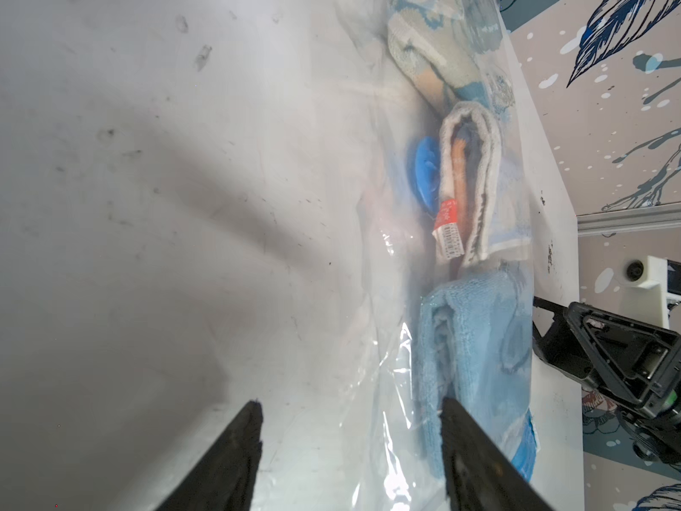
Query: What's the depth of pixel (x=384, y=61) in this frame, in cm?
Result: 18.3 cm
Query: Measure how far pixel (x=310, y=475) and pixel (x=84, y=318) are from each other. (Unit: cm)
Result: 10.7 cm
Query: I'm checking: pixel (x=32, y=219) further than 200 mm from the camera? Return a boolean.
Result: false
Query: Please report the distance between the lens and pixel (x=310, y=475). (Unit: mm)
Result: 131 mm
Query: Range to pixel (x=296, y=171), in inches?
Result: 5.3 in
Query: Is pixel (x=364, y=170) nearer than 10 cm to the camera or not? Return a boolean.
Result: false
